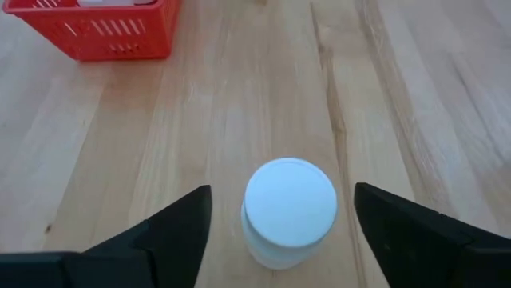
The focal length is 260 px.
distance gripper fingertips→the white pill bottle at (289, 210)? 0.5 in
